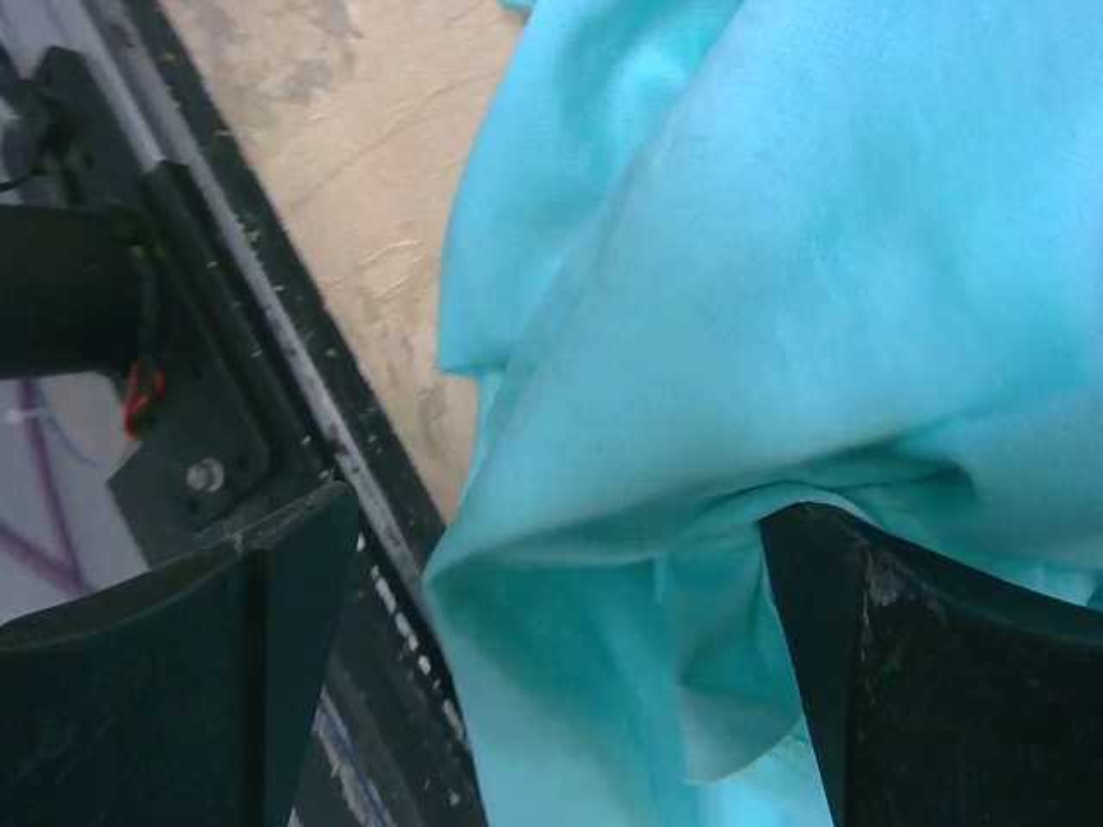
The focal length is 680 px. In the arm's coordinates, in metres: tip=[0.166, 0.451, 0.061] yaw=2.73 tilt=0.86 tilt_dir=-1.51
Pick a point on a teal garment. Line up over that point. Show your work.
Teal garment: at (776, 245)
Going straight down, the gripper lands at: (557, 494)
Error right in the picture: about 0.048 m
Error up in the picture: about 0.050 m
Picture right, in the arm's axes = (cos(yaw), sin(yaw)) = (cos(2.73), sin(2.73)) = (-0.916, 0.400)
Picture up, in the arm's axes = (-sin(yaw), cos(yaw)) = (-0.400, -0.916)
Move = error right * picture right + error up * picture up = 0.048 * (-0.916, 0.400) + 0.050 * (-0.400, -0.916) = (-0.064, -0.027) m
Goal = tip + move = (0.166, 0.451) + (-0.064, -0.027) = (0.102, 0.424) m
Distance to move = sqrt((-0.064)^2 + (-0.027)^2) = 0.069 m
Lined up to begin with (within 0.02 m)? 0.069 >= 0.02, so no
